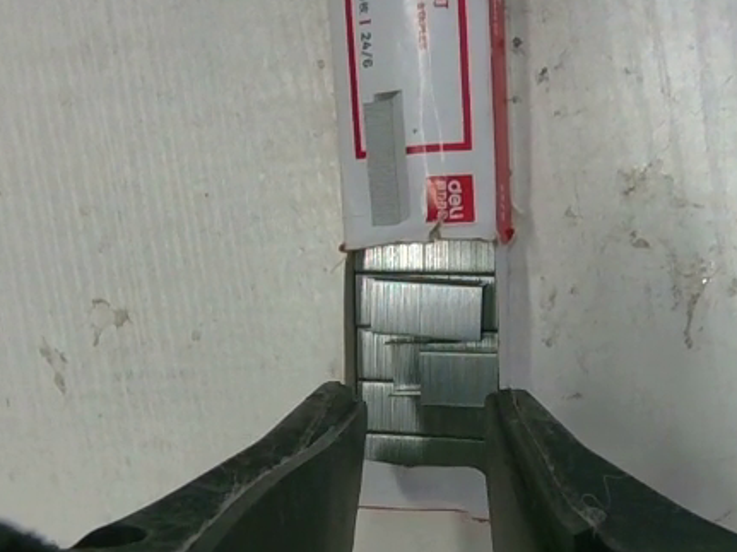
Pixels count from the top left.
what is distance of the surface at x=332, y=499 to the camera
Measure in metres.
0.111 m

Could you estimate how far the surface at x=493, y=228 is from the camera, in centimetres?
15.7 cm

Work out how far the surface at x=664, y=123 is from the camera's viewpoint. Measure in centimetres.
16.0 cm

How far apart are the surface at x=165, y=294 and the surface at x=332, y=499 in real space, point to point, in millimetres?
108 mm

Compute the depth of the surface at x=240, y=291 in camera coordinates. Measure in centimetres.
19.6 cm

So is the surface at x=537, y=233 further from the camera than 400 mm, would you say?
No

